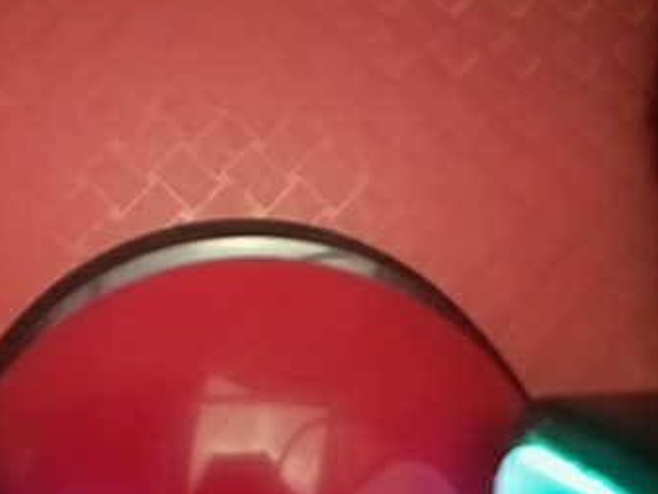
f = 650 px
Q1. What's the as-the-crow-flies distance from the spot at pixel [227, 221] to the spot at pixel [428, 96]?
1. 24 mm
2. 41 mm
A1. 2.

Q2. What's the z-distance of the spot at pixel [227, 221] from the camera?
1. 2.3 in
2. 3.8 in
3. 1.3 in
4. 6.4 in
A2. 2.

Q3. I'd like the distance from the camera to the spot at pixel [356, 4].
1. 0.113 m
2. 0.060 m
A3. 1.

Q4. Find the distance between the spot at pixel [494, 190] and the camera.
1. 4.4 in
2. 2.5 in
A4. 1.

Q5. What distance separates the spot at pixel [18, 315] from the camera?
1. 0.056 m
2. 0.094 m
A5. 2.

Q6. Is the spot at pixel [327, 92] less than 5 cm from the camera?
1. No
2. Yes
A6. 1.

